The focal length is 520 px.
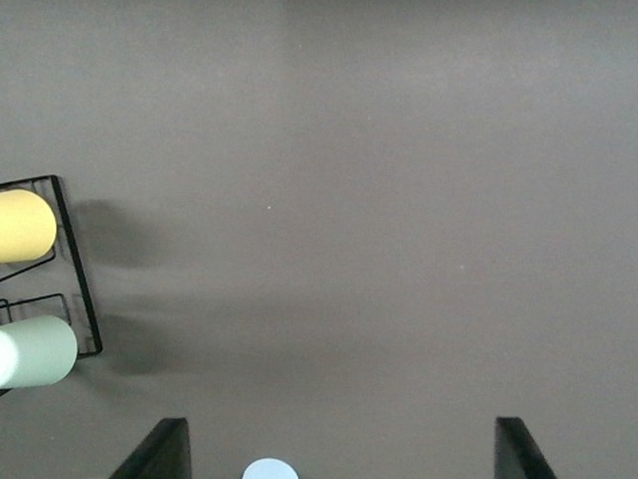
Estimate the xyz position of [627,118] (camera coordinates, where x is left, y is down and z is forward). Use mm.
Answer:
(-339, -133, 543)

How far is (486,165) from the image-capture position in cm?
57.3

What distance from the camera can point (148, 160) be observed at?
0.624 metres

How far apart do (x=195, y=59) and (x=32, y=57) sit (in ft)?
0.613

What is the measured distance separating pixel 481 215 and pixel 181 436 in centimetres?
49.7

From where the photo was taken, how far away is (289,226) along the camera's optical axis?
0.615 metres

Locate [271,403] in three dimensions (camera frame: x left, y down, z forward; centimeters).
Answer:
(5.9, 20.8, 66.1)

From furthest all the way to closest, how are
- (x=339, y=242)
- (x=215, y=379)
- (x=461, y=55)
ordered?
(x=215, y=379), (x=339, y=242), (x=461, y=55)

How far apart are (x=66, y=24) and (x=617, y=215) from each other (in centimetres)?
65.5

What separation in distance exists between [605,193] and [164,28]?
1.723 ft

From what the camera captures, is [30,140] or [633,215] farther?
[30,140]

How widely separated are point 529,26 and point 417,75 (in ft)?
0.426

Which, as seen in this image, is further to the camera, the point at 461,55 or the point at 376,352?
the point at 376,352

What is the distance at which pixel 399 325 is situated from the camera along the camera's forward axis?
62.0cm

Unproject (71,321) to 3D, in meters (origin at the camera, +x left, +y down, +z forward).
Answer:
(0.308, 0.103, 0.676)

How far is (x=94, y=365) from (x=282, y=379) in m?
0.242

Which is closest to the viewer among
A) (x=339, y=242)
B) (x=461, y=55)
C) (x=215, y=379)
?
(x=461, y=55)

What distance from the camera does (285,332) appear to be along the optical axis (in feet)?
2.102

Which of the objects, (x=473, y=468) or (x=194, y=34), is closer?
(x=194, y=34)

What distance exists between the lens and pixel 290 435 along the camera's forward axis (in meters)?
0.667

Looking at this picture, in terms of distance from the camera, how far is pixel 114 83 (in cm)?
61.2

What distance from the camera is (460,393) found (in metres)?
0.626

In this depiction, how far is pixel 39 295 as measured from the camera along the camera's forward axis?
2.214 ft
